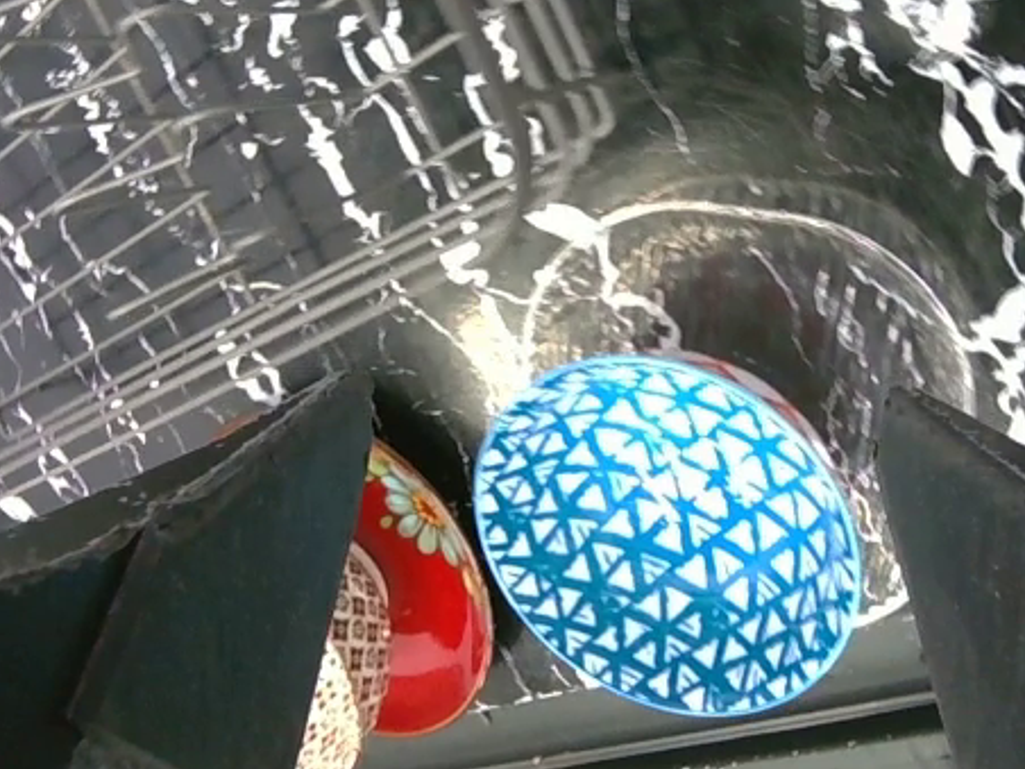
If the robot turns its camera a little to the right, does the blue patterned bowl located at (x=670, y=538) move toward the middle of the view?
yes
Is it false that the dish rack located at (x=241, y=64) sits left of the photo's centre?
no
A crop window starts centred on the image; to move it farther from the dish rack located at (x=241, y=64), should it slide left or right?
right
